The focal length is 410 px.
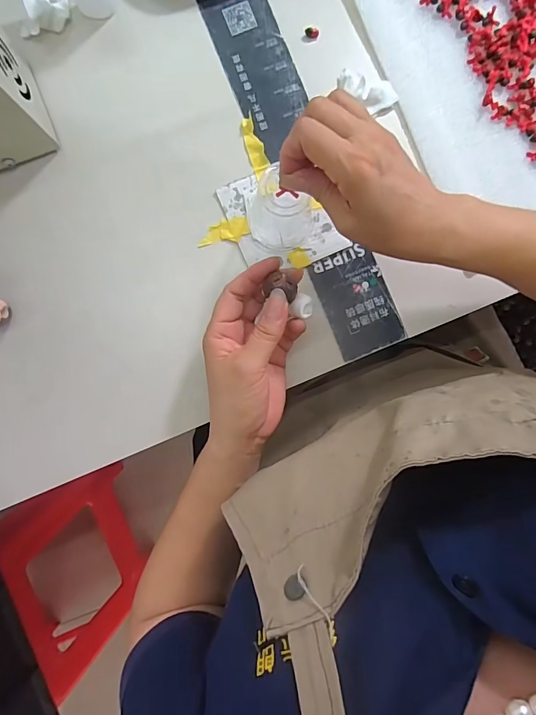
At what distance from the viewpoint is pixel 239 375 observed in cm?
28.5

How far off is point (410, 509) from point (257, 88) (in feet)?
1.173

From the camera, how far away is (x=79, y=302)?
356mm

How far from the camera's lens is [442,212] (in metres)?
0.260

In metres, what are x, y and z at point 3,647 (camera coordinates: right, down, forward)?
(-0.372, 0.408, 0.602)

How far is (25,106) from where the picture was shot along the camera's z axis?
0.306 meters

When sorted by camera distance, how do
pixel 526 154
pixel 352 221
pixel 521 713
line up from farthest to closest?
pixel 526 154
pixel 352 221
pixel 521 713

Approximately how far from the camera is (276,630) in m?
0.215

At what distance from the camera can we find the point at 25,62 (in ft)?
1.139

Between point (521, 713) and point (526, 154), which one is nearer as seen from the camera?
point (521, 713)

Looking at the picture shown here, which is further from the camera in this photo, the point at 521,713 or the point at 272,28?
the point at 272,28

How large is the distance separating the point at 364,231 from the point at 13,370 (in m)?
0.308

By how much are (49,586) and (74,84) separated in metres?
1.215

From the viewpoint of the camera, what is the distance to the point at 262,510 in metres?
0.274

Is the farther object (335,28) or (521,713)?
(335,28)

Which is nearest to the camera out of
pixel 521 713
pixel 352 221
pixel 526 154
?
pixel 521 713

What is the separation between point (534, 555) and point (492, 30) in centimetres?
41.1

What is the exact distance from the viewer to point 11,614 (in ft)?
2.093

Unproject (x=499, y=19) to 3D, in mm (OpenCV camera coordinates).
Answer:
(202, -294, 340)

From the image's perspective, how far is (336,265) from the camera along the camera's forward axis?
355 millimetres

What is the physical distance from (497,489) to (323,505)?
0.331 feet

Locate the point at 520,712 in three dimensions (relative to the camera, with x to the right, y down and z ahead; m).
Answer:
(0.094, 0.131, 0.154)
